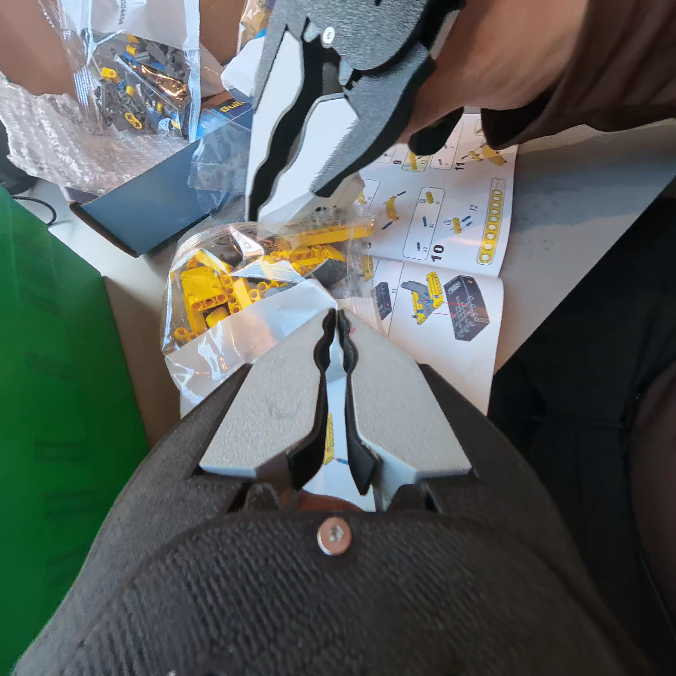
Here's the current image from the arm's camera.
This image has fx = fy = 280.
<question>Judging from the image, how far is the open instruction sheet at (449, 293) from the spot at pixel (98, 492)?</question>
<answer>21.6 cm</answer>
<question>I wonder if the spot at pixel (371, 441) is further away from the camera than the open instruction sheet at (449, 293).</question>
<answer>no</answer>
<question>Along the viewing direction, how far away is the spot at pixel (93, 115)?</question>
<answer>29.0 cm</answer>
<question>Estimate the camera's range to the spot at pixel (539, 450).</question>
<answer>26.9 cm</answer>
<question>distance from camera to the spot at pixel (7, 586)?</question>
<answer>8.4 cm</answer>
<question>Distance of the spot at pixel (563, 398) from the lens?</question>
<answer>27.5 cm</answer>
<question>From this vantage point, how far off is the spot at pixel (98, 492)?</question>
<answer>13.1 cm</answer>
